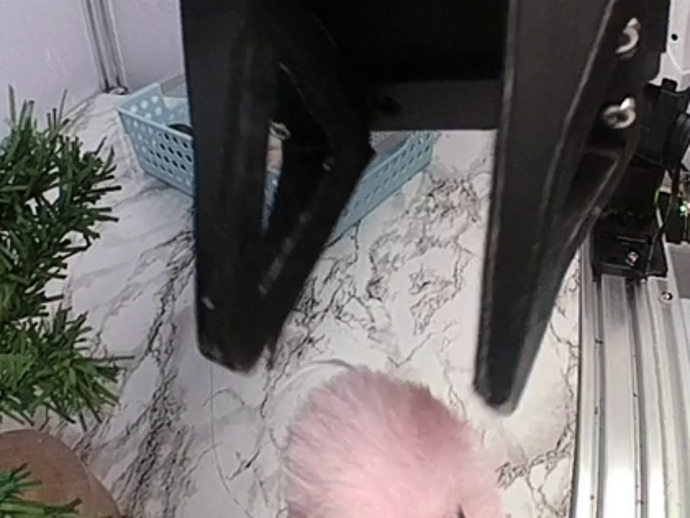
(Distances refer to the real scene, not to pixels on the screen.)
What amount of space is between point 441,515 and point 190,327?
1.190 ft

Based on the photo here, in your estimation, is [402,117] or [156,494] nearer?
[402,117]

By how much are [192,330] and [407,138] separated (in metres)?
0.26

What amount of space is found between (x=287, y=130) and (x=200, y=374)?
0.29 m

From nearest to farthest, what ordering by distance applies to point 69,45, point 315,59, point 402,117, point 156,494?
1. point 315,59
2. point 402,117
3. point 156,494
4. point 69,45

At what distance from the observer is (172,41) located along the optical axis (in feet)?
2.59

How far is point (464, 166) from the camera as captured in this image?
565 millimetres

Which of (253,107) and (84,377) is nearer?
(253,107)

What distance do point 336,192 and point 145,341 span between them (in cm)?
33.0

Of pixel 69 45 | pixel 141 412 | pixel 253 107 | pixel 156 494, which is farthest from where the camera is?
pixel 69 45

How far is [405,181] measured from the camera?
1.780ft

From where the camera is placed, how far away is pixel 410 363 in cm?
37.9

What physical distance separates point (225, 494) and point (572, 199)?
287 millimetres

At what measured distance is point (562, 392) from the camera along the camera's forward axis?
347mm

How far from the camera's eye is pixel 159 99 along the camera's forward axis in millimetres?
585

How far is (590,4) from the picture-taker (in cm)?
6.6

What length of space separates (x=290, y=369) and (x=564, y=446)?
0.626ft

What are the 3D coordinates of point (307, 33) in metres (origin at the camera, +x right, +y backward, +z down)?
(-0.008, -0.109, -0.047)

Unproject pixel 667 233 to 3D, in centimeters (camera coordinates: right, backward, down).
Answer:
(30.5, -46.1, -2.1)

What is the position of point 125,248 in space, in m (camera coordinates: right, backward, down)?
(-0.207, -0.494, -0.008)

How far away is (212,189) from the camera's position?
9.0cm

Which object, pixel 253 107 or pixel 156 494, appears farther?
pixel 156 494

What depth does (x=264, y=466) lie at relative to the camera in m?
0.33
